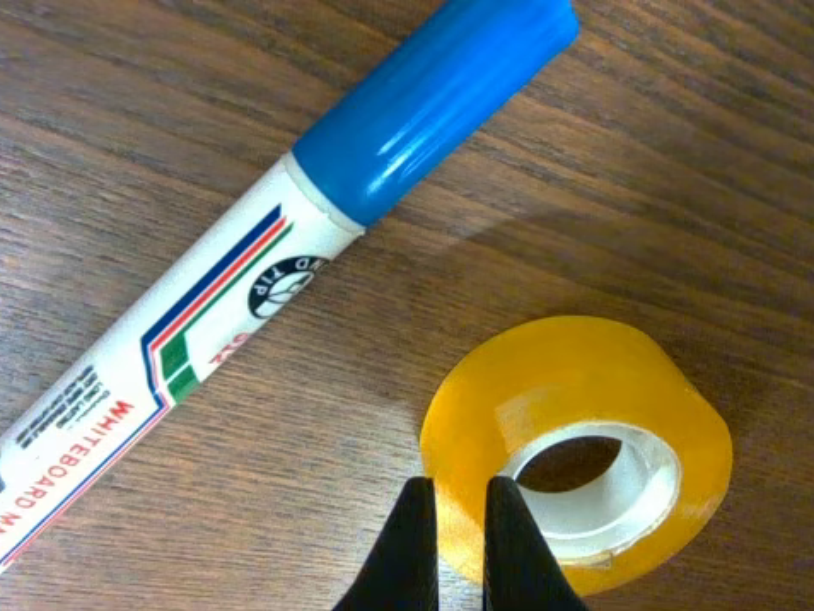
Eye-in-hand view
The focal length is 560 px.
Q1. Which image direction, right or left, takes a centred tool away from the tape roll?
A1. left

Q2. The tape roll should sit in the middle of the final image. Trimming is not allowed, only adding canvas: which side, left or right?
A2. right

